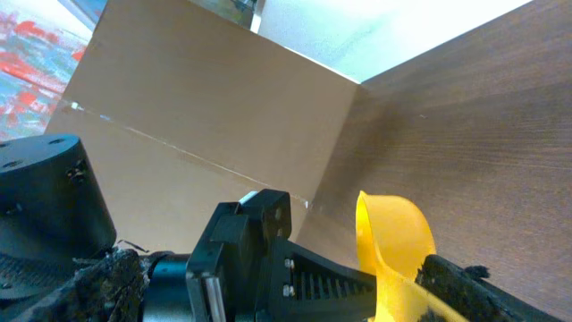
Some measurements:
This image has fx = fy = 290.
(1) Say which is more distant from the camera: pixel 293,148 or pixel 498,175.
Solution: pixel 293,148
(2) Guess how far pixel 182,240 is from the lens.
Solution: 84.4 cm
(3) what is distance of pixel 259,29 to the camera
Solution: 83.3 cm
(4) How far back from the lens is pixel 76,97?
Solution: 78.1 cm
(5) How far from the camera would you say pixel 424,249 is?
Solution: 12.5 cm
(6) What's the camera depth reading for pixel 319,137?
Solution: 90.2 cm
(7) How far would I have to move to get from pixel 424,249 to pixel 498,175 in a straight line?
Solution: 30.5 cm
